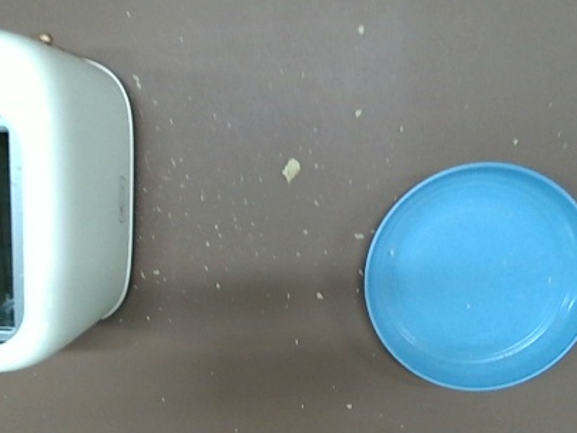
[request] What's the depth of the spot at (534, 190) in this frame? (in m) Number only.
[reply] 0.477
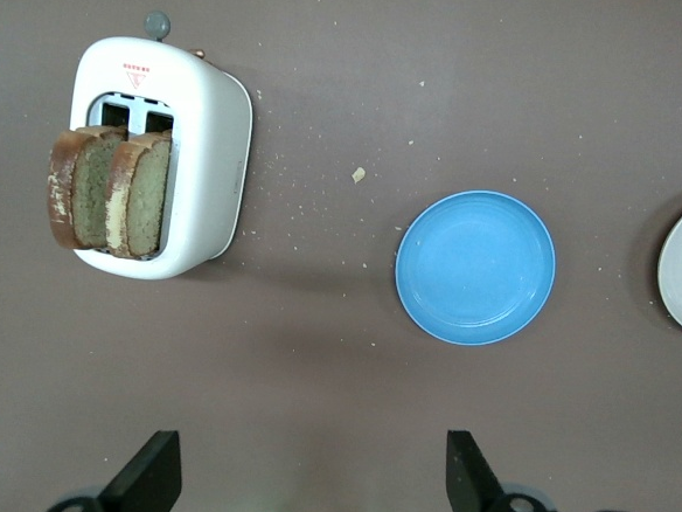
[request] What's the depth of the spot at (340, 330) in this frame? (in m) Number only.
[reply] 0.613
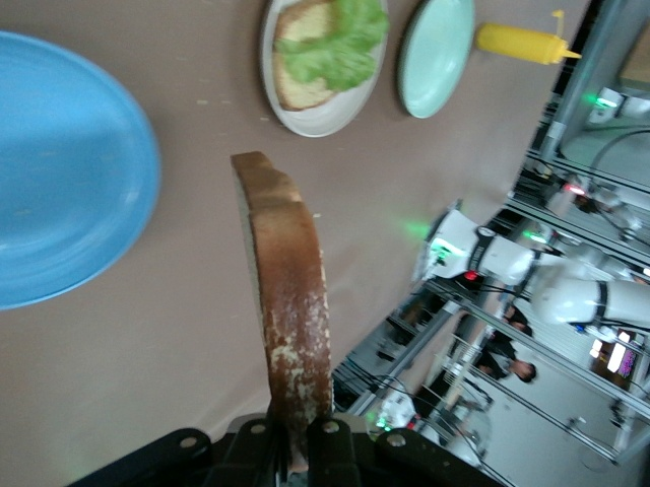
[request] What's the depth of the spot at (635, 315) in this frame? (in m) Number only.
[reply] 0.877
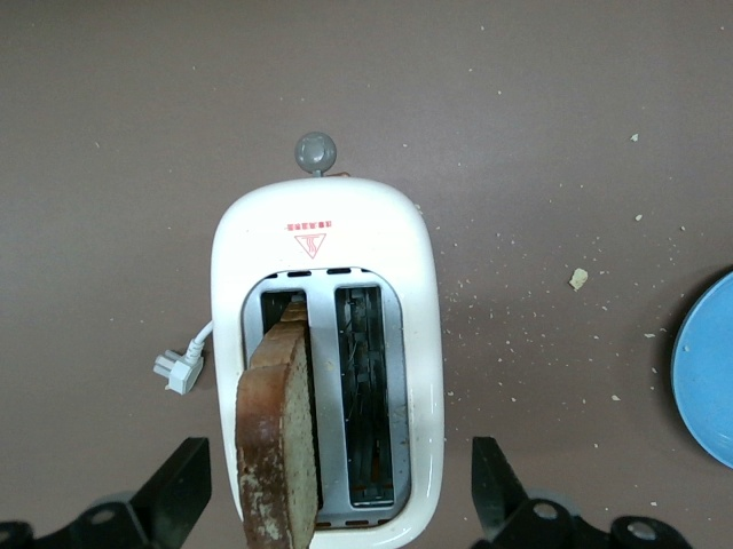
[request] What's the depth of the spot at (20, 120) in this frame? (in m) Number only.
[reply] 0.399
